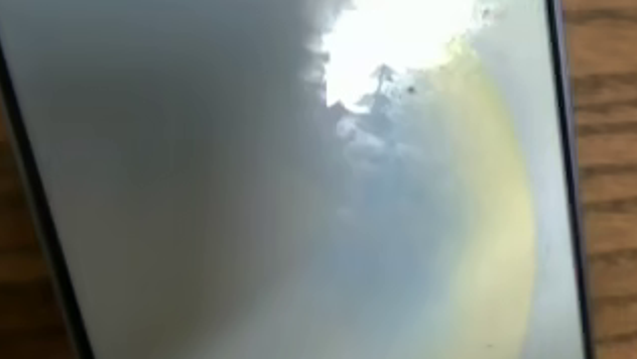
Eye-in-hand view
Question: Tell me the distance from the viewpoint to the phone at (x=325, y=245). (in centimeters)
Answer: 10.0

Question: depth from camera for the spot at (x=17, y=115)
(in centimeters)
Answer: 9.3

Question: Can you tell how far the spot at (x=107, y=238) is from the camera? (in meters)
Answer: 0.096

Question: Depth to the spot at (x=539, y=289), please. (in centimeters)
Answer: 10.6

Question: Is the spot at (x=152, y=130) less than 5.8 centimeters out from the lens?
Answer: no

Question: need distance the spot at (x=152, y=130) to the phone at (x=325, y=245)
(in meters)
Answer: 0.030

